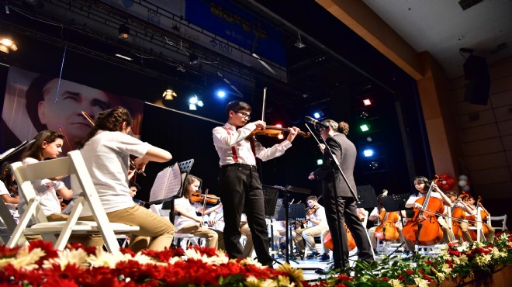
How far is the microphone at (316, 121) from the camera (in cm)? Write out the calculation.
Edge pixels: (304, 117), (329, 127)
Physical size parallel to the image plane ≈ 28.6 cm
Size in the image = √((329 − 304)² + (127 − 117)²) = 27 px
Focal length ≈ 340 px
Distance = focal length × physical size ÷ size in the image = 340 × 28.6 ÷ 27 = 360.1 cm
